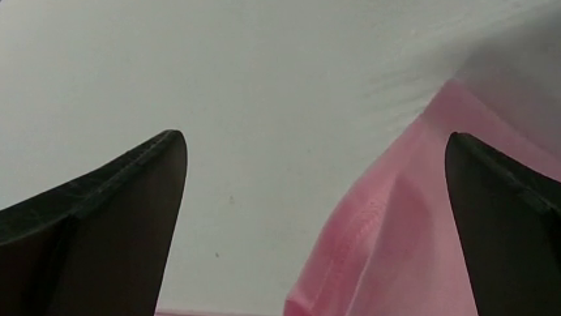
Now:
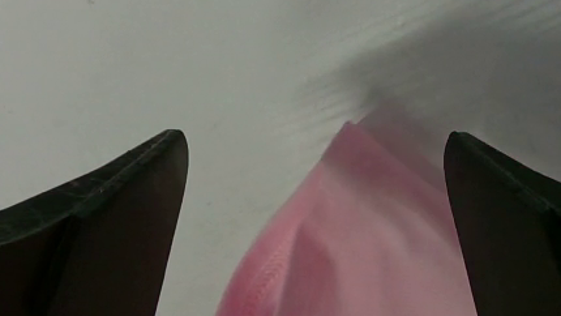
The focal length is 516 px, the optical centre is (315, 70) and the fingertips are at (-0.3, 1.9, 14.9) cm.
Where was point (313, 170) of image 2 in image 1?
[412, 125]
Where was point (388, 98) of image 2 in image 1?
[494, 56]
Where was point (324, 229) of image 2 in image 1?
[422, 180]
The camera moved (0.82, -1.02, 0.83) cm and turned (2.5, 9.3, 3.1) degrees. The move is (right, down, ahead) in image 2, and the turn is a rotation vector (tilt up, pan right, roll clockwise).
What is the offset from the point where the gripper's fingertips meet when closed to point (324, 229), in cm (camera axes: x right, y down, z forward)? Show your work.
In image 1: (422, 180)
Lens distortion: small
Without the rotation = (422, 180) rotated by (-2.5, -9.3, -3.1) degrees = (344, 198)
Disparity in y = 198 − 229 = -31 px
Pixels from centre = 198 − 70 = 128 px
Depth = (focal length × move down − pixels from centre × move ahead) ÷ disparity = (516 × (-1.02) − 128 × 0.83) ÷ (-31) = (-526.32 − 106.24) ÷ (-31) = -632.56 ÷ (-31) = 20.4 cm
Right of the camera = (x − centre x) × depth ÷ focal length = (324 − 315) × 20.4 ÷ 516 = 0.4 cm
Down from the camera = (y − centre y) × depth ÷ focal length = (229 − 70) × 20.4 ÷ 516 = 6.3 cm
Offset = (right, down, depth) − fingertips = (0.4, 6.3, 20.4) − (-0.3, 1.9, 14.9) = (0.7, 4.4, 5.5) cm
Between the fingers? no
